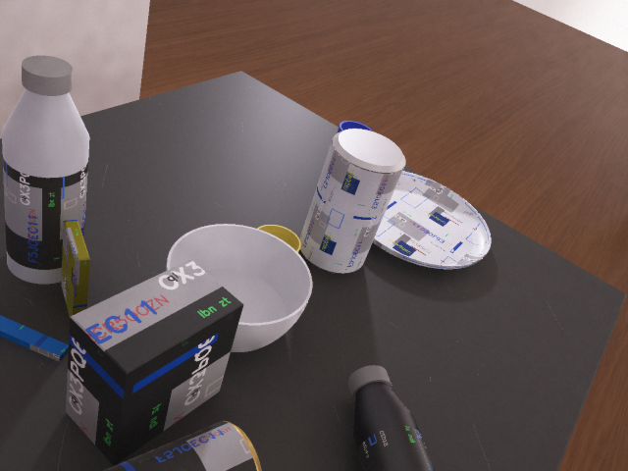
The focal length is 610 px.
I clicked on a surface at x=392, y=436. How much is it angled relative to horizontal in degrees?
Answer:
20
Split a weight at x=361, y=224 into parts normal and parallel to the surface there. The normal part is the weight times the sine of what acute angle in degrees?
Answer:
0
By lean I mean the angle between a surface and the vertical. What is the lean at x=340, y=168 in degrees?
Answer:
0
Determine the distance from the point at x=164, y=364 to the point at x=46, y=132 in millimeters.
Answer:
173
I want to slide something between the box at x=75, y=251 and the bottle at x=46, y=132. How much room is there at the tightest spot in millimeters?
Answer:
4
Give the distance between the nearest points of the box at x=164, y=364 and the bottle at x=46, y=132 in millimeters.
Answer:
102
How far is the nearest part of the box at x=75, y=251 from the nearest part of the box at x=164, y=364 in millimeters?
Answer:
55
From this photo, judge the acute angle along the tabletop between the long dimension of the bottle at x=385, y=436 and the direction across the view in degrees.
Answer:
78
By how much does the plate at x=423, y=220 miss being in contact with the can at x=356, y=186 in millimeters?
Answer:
9
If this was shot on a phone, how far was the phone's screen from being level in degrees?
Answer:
54
